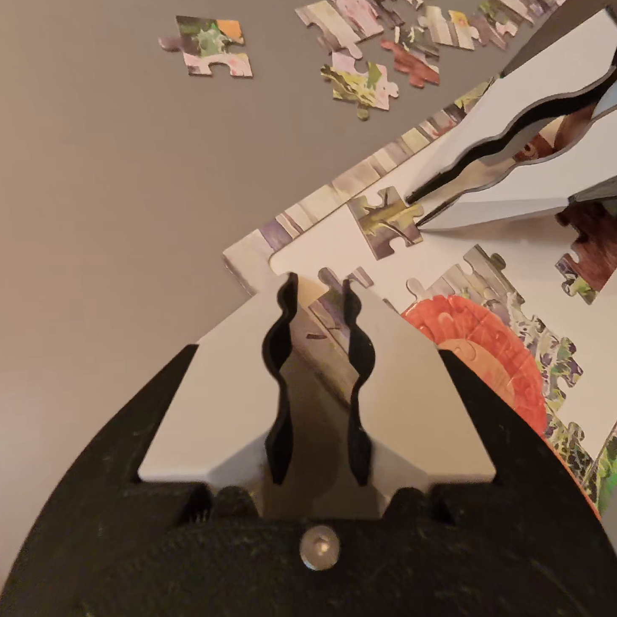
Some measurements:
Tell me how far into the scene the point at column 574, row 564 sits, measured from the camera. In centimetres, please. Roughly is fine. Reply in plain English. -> The camera is 5 centimetres from the point at column 574, row 564.
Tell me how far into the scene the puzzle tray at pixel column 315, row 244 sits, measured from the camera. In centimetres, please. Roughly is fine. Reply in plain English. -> The camera is 16 centimetres from the puzzle tray at pixel column 315, row 244.
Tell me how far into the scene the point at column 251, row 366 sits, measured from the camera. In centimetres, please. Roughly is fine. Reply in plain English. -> The camera is 9 centimetres from the point at column 251, row 366.
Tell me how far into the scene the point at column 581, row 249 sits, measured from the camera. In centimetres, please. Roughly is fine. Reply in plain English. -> The camera is 21 centimetres from the point at column 581, row 249.
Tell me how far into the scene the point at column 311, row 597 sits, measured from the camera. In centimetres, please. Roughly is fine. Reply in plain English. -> The camera is 4 centimetres from the point at column 311, row 597.
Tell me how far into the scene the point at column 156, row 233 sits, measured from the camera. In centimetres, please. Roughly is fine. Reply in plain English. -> The camera is 15 centimetres from the point at column 156, row 233.
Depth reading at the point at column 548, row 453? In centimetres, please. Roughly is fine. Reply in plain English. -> It's roughly 6 centimetres from the lens.
